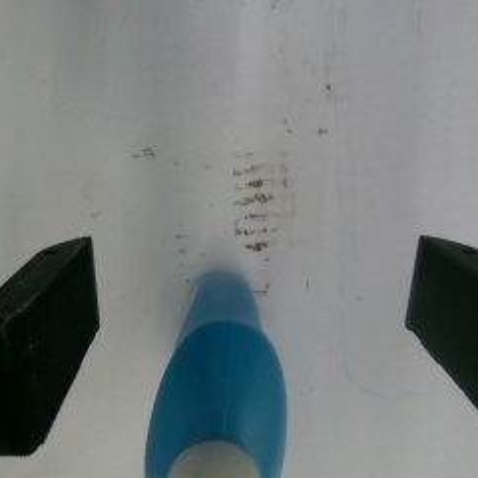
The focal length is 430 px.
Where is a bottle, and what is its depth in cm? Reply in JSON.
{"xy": [218, 383], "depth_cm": 15.5}
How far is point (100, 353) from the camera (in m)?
0.319
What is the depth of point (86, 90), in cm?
30.5
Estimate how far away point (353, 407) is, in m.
0.321
